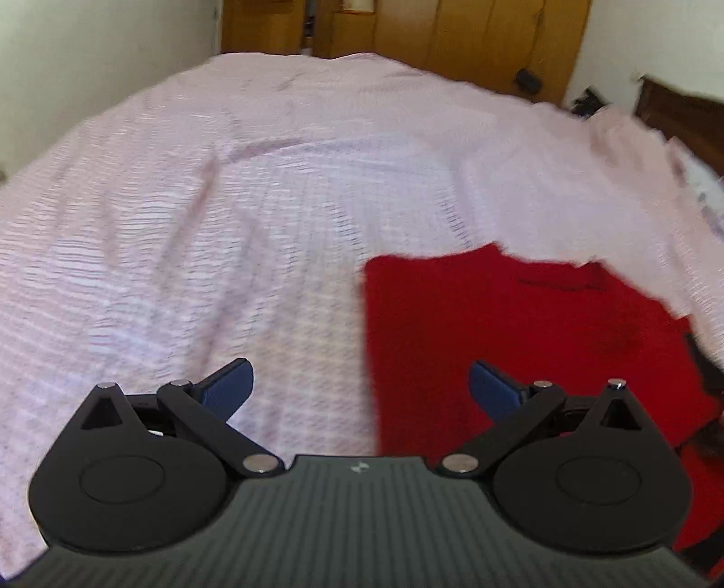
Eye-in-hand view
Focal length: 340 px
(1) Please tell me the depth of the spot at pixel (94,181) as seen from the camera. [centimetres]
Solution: 29.5
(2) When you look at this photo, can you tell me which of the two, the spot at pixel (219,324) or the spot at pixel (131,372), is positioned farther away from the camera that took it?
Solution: spot at pixel (219,324)
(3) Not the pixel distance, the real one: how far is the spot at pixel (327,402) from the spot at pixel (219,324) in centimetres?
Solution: 8.8
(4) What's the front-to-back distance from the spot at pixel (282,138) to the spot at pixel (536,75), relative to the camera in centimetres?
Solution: 154.8
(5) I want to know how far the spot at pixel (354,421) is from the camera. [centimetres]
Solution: 19.0
